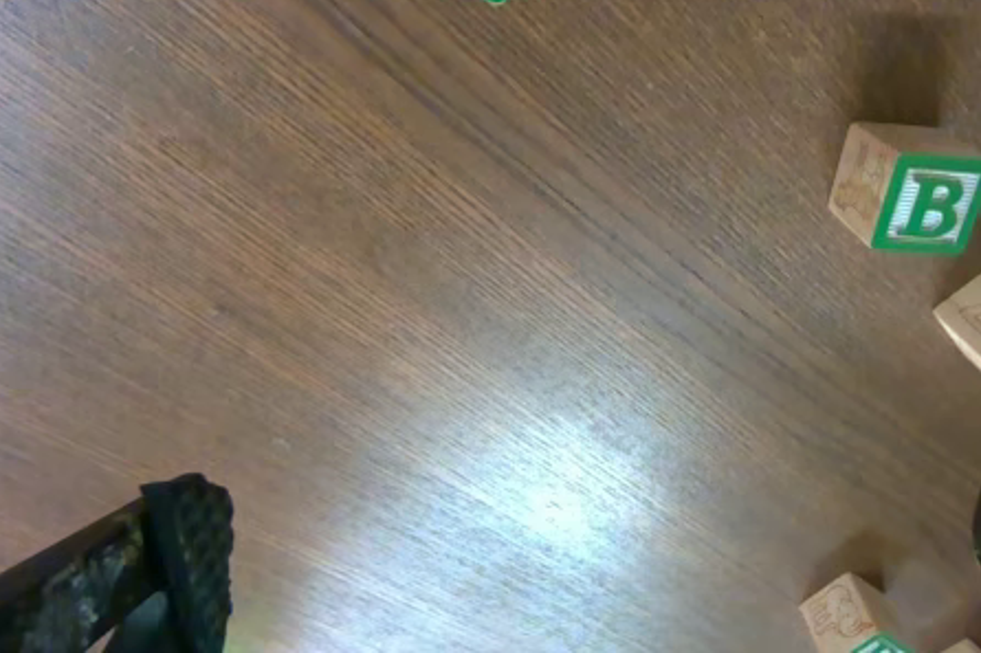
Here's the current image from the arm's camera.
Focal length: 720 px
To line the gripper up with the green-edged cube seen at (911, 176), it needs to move 92 mm right.
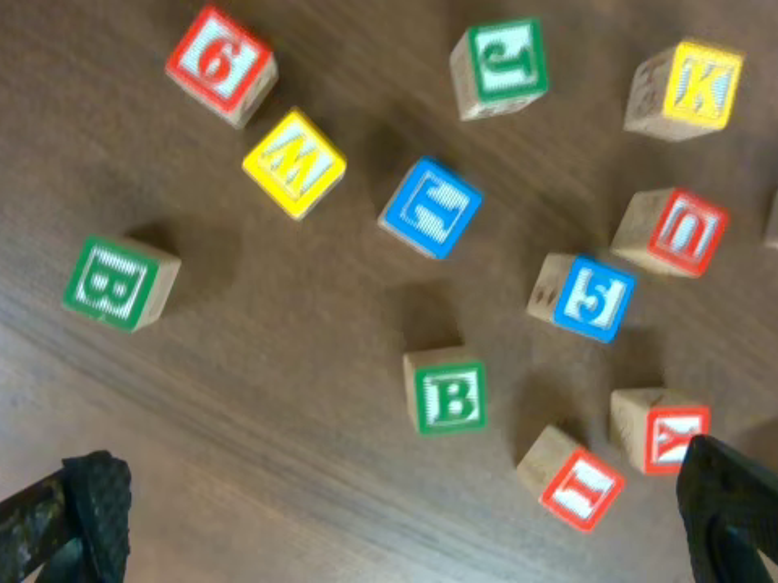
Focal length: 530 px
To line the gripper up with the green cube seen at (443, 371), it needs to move 24 mm right.
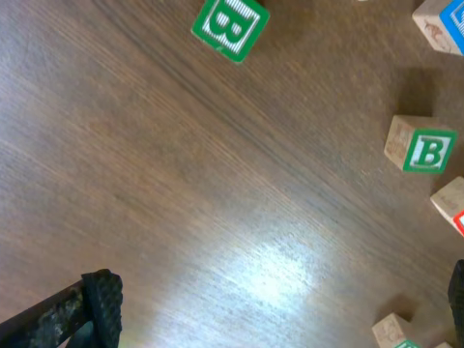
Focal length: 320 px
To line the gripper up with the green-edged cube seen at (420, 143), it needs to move 93 mm right.
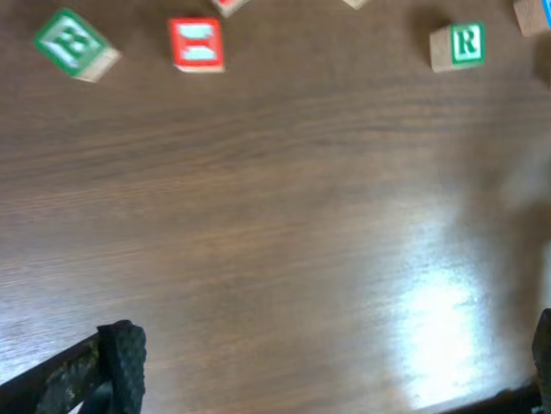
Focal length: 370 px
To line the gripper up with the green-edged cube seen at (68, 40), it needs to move 160 mm left.
